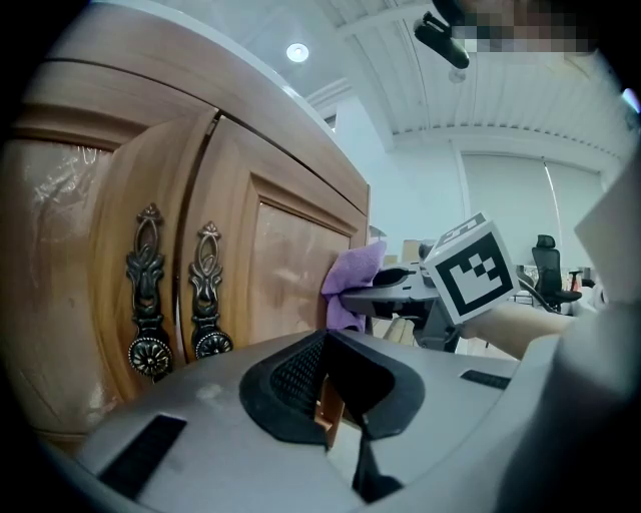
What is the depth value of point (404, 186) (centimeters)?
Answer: 206.6 cm
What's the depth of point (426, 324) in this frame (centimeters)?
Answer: 11.9 cm
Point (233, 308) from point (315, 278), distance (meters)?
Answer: 0.104 m
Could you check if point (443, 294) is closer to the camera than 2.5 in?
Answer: No
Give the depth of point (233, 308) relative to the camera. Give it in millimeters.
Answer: 97 mm
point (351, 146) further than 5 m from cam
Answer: No
